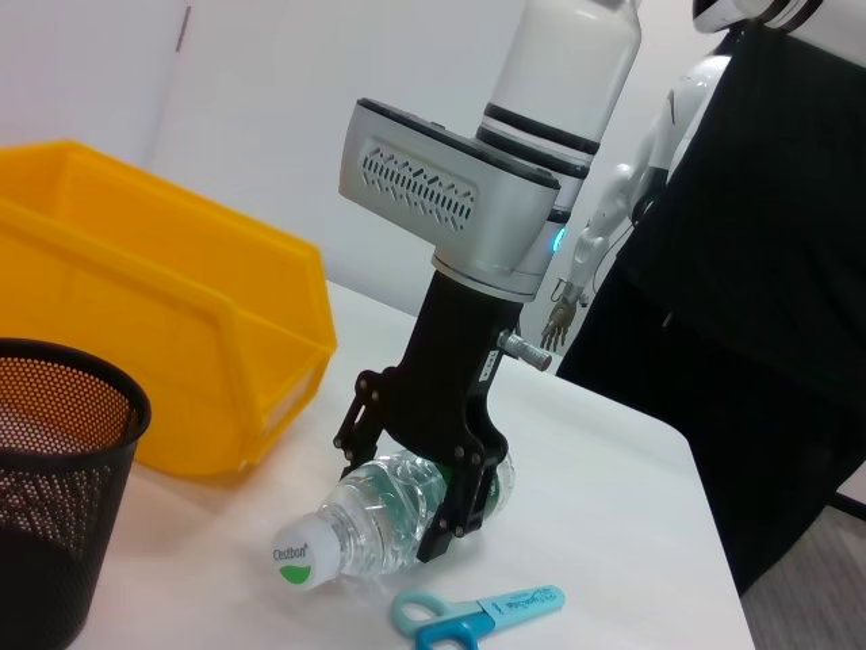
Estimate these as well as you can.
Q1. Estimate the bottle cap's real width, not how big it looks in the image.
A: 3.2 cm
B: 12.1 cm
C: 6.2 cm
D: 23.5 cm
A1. A

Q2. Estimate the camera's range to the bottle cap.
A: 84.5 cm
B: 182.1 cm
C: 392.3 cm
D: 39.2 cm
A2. D

